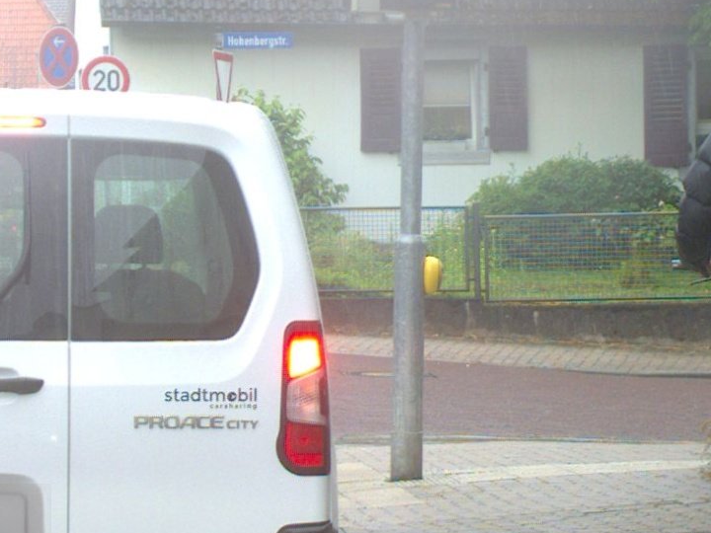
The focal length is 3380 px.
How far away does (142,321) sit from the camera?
882 centimetres

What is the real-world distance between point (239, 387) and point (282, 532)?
399mm

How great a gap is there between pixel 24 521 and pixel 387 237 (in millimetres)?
26954

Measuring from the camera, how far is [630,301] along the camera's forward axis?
3123 centimetres

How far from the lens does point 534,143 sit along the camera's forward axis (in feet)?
136

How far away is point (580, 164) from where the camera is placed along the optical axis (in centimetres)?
3900

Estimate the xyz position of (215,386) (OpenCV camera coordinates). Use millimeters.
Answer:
(-366, 313, 8836)

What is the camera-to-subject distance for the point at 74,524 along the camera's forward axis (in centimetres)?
879

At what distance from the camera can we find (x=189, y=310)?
8.86 meters

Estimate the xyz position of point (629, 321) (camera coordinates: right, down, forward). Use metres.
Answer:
(2.52, 0.50, 31.14)

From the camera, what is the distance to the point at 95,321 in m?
8.78

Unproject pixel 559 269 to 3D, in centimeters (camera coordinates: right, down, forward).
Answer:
(228, 4, 3790)

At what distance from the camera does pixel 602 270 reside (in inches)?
1487

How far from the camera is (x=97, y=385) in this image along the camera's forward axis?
8.78 metres
